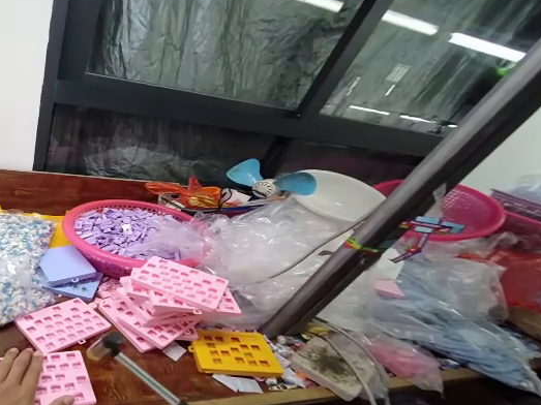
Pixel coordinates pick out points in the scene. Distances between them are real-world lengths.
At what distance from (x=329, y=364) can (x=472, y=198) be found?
107.4 centimetres

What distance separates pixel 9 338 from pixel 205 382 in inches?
12.63

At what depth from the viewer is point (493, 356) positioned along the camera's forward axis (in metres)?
0.952

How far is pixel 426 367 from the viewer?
76.5 centimetres

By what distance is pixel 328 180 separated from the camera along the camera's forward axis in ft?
4.264

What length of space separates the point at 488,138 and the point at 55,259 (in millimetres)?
636

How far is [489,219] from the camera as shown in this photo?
1.536m

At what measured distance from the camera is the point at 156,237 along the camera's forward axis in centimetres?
69.3

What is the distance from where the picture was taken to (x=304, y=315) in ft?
2.170

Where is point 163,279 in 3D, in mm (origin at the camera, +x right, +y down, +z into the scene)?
(-148, 159, 516)

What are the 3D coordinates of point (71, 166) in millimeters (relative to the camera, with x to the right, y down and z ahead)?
(-585, -185, 965)

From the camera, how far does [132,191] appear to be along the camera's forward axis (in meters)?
0.906

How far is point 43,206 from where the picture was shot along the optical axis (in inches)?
31.04

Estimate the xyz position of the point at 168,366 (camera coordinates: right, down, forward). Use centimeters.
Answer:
(-13.2, 34.3, 48.4)

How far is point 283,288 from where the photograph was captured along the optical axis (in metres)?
0.613
